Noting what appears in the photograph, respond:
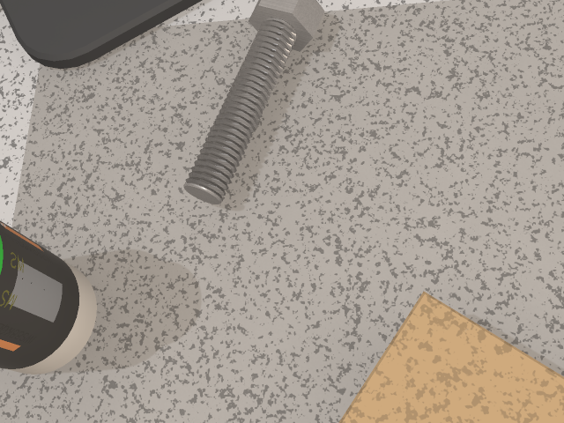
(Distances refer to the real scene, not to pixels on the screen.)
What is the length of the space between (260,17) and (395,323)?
5.16 inches

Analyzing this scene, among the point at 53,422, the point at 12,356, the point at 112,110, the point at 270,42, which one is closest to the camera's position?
the point at 12,356

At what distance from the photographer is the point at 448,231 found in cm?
23.3

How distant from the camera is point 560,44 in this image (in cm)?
25.3

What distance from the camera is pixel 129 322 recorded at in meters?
0.239

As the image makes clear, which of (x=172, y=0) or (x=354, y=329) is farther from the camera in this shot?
(x=172, y=0)

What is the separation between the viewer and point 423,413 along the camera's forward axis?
0.174 m

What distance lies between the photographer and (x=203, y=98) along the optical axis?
0.885 ft

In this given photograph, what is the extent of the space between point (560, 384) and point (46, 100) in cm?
22.9

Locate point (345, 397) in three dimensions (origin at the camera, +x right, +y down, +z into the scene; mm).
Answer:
(21, 63, 218)

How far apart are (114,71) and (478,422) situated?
204mm

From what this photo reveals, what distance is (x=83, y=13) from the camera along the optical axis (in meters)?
0.283

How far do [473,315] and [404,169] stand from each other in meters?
0.060

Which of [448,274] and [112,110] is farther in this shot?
[112,110]

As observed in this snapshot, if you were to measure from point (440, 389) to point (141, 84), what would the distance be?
17.8 centimetres

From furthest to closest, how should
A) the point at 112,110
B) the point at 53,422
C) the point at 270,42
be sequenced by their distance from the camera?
the point at 112,110
the point at 270,42
the point at 53,422

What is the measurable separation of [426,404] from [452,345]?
0.059 ft

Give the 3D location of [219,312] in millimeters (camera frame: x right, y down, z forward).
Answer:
(-23, 37, 235)

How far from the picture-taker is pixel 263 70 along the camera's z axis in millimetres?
249

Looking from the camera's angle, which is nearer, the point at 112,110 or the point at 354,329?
the point at 354,329

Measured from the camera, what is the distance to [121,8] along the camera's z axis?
0.923 ft

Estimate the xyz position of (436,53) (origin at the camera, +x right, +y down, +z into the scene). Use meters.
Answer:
(0.062, -0.064, 0.260)

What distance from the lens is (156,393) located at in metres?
0.228
